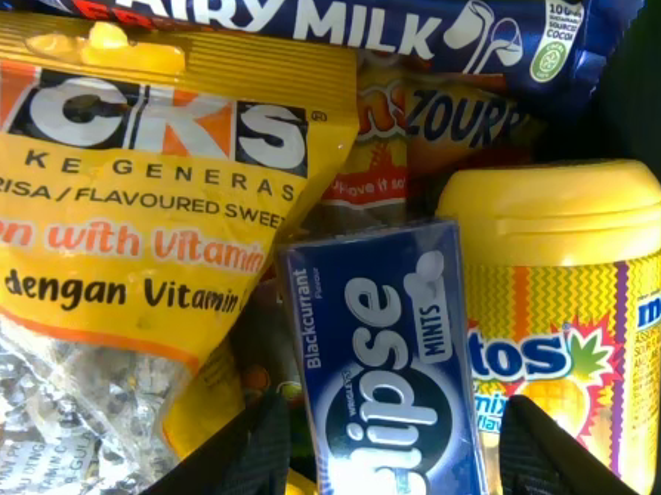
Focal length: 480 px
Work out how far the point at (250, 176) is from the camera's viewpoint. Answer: 0.095 metres, roughly.
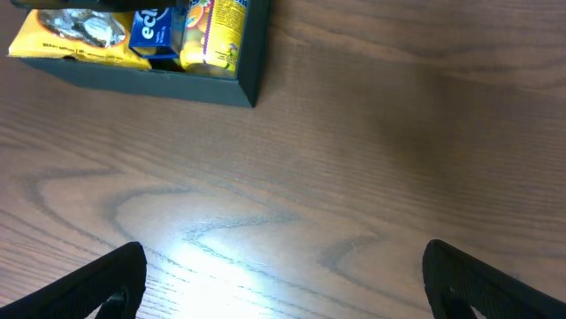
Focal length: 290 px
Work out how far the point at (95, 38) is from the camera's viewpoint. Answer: 0.241 metres, roughly.
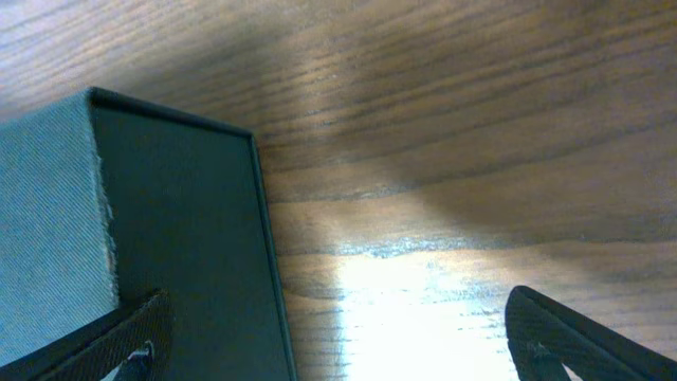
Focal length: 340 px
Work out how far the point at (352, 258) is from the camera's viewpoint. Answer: 0.149 metres, roughly.
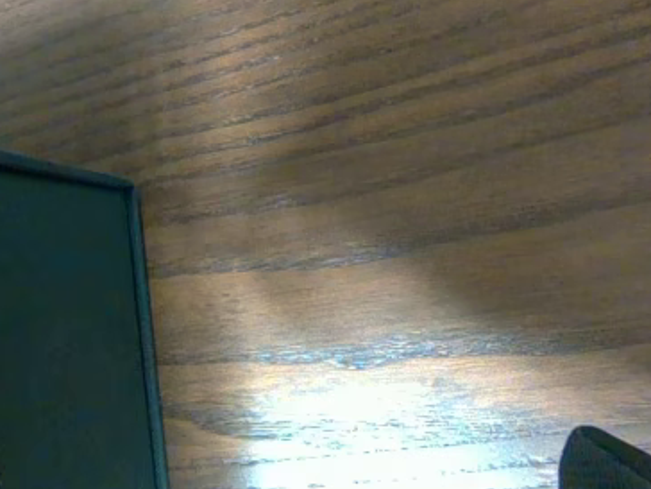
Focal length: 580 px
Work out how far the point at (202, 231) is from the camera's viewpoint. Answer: 0.154 metres, roughly.
